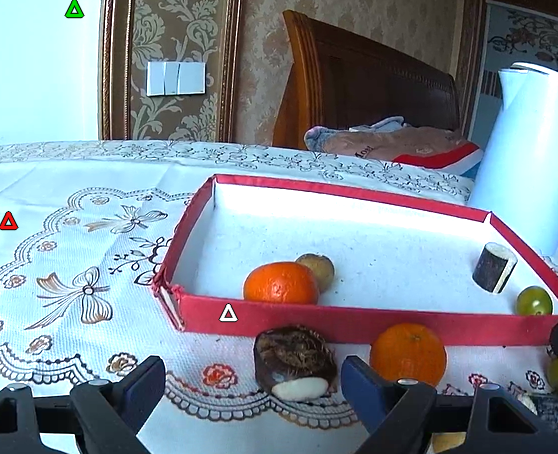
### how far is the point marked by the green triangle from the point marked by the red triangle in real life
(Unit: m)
0.646 m

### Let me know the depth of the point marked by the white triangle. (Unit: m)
0.190 m

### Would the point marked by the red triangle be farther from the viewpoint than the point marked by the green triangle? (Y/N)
N

